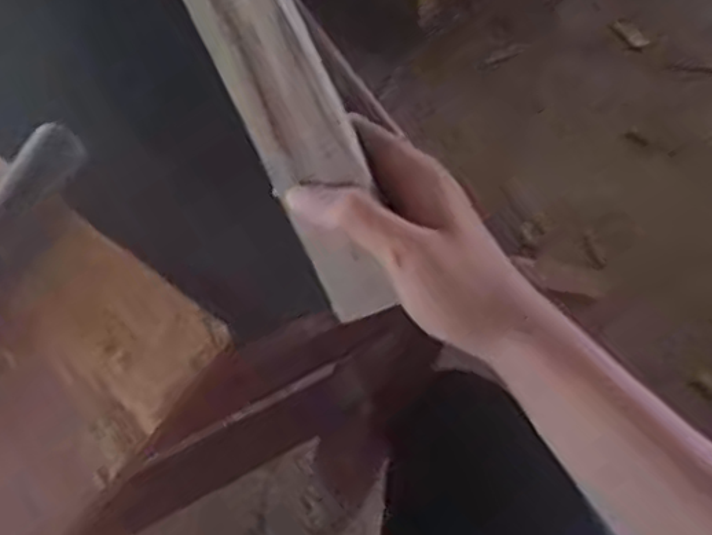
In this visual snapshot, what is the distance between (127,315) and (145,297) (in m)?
0.012

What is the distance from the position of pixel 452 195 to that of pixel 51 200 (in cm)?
20.5

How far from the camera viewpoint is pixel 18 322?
1.211 ft

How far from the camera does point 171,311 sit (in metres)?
0.385

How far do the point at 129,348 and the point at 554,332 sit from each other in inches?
7.89

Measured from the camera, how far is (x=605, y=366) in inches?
15.91

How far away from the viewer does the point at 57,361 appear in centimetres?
36.8

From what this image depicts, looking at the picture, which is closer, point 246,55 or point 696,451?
point 246,55

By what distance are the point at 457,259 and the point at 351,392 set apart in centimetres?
28.4

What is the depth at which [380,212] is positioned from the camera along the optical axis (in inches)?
14.39

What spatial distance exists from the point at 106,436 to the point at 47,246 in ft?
0.330

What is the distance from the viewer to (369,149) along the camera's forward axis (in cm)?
40.9

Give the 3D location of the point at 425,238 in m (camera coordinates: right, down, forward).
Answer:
(0.030, -0.014, 0.370)

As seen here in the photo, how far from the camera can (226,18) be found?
1.147ft

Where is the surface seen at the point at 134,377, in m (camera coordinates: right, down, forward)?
(-0.106, 0.052, 0.371)

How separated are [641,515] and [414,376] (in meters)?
0.217

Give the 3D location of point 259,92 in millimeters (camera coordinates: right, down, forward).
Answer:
(-45, -81, 359)

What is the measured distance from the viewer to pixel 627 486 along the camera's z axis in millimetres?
400

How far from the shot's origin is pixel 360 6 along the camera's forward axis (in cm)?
109.5

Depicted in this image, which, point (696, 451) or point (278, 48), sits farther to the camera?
point (696, 451)
